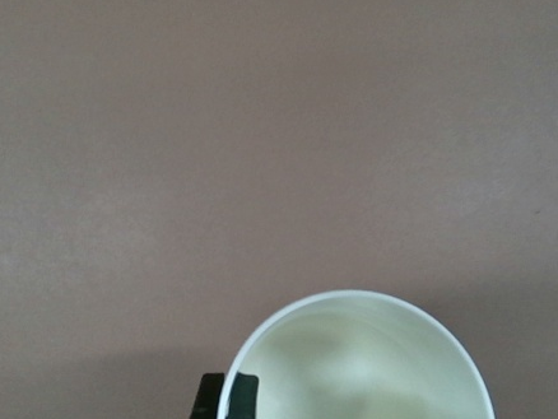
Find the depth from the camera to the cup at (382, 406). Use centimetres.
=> 19.0 centimetres.
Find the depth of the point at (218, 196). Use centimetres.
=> 31.3 centimetres.
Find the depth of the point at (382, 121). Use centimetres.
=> 32.8 centimetres.
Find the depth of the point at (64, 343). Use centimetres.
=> 29.3 centimetres.
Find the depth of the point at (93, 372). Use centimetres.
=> 29.2 centimetres.
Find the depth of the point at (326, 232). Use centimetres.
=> 31.5 centimetres.
